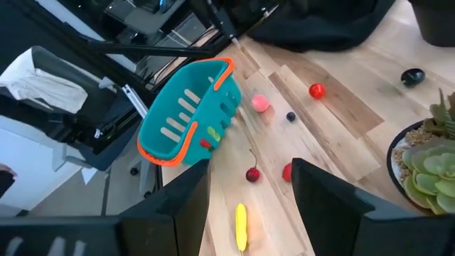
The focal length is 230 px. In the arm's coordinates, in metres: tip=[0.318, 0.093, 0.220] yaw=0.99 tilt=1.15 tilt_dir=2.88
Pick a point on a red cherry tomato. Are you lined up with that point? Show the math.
Red cherry tomato: at (316, 88)
Where the gripper would land if lowered straight down: (359, 253)
Gap right in the picture ≈ 0.016 m, ignoring height (the point only appears left of the landing spot because of the viewpoint)
Gap up in the picture ≈ 0.239 m
Picture right, in the arm's axes = (cos(yaw), sin(yaw)) = (cos(0.99), sin(0.99)) = (0.549, 0.836)
Picture up, in the arm's axes = (-sin(yaw), cos(yaw)) = (-0.836, 0.549)
Move = gap right × picture right + gap up × picture up = 0.016 × (0.549, 0.836) + 0.239 × (-0.836, 0.549) = (-0.191, 0.145) m
Goal = tip + move = (0.318, 0.093) + (-0.191, 0.145) = (0.127, 0.238) m
Distance to move = √((-0.191)² + 0.145²) = 0.240 m
Lined up (within 0.02 m)? 0.240 ≥ 0.02, so no
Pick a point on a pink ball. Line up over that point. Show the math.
Pink ball: at (259, 102)
Where the gripper would land if lowered straight down: (359, 253)
Gap right in the picture ≈ -0.087 m
Gap up in the picture ≈ 0.260 m
Picture right, in the arm's axes = (cos(yaw), sin(yaw)) = (cos(0.99), sin(0.99)) = (0.549, 0.836)
Picture up, in the arm's axes = (-sin(yaw), cos(yaw)) = (-0.836, 0.549)
Move = gap right × picture right + gap up × picture up = -0.087 × (0.549, 0.836) + 0.260 × (-0.836, 0.549) = (-0.265, 0.070) m
Goal = tip + move = (0.318, 0.093) + (-0.265, 0.070) = (0.053, 0.163) m
Distance to move = √((-0.265)² + 0.070²) = 0.274 m
Lined up to begin with (within 0.02 m)? 0.274 ≥ 0.02, so no
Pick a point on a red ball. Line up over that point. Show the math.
Red ball: at (253, 174)
Where the gripper would land if lowered straight down: (359, 253)
Gap right in the picture ≈ -0.117 m
Gap up in the picture ≈ 0.124 m
Picture right, in the arm's axes = (cos(yaw), sin(yaw)) = (cos(0.99), sin(0.99)) = (0.549, 0.836)
Picture up, in the arm's axes = (-sin(yaw), cos(yaw)) = (-0.836, 0.549)
Move = gap right × picture right + gap up × picture up = -0.117 × (0.549, 0.836) + 0.124 × (-0.836, 0.549) = (-0.168, -0.030) m
Goal = tip + move = (0.318, 0.093) + (-0.168, -0.030) = (0.150, 0.063) m
Distance to move = √((-0.168)² + (-0.030)²) = 0.171 m
Lined up to begin with (within 0.02 m)? 0.171 ≥ 0.02, so no
